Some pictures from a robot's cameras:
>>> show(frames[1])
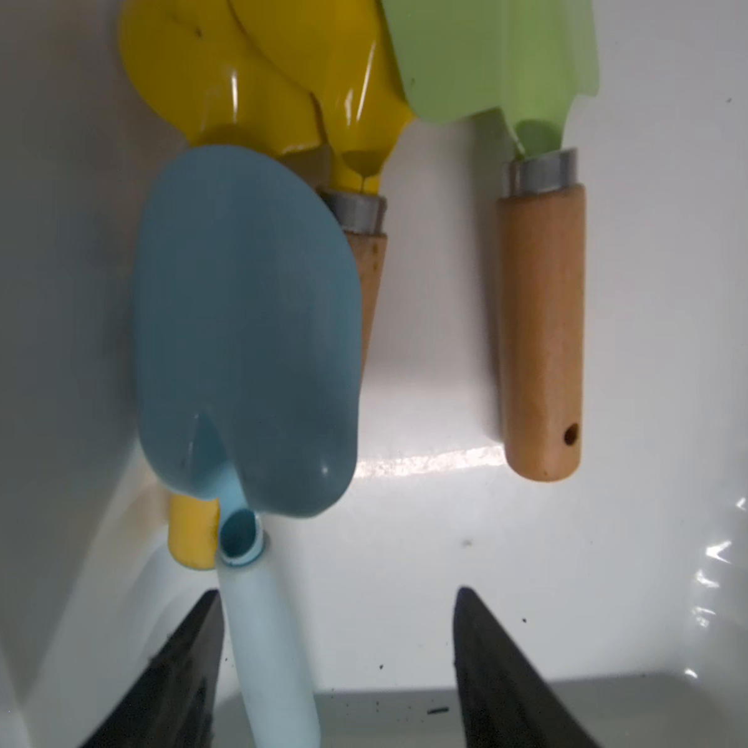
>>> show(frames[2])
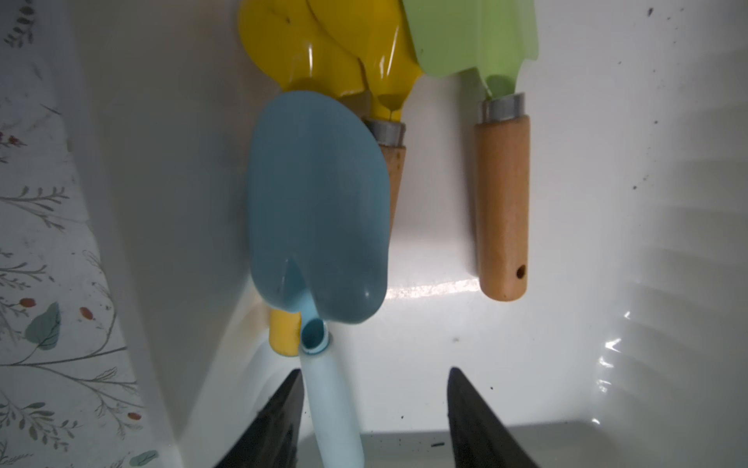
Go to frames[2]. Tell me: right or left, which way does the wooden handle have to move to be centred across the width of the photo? left
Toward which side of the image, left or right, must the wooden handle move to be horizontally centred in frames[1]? left
